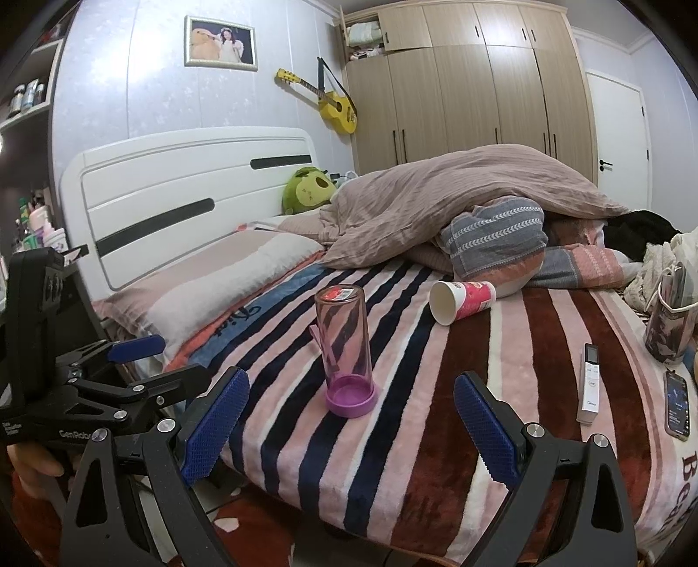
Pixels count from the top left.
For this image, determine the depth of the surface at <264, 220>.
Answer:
approximately 105 centimetres
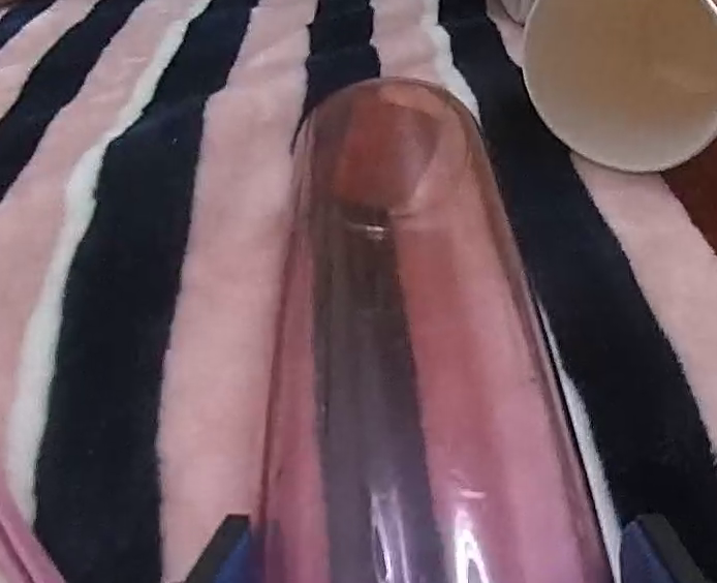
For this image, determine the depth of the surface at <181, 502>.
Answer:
approximately 13 centimetres
